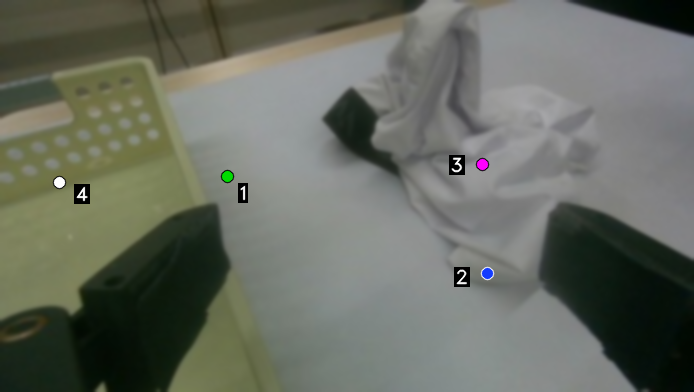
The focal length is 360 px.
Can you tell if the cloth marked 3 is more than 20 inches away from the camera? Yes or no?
No.
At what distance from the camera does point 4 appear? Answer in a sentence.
The estimated depth of point 4 from the camera is 11.1 inches.
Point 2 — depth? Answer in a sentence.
The depth of point 2 is 8.3 inches.
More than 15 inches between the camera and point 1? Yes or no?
No.
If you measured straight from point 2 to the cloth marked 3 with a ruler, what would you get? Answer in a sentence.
The vector from point 2 to the cloth marked 3 has a length of 2.8 inches.
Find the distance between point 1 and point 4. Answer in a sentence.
Taking depth into account, point 1 and point 4 are 5.1 inches apart.
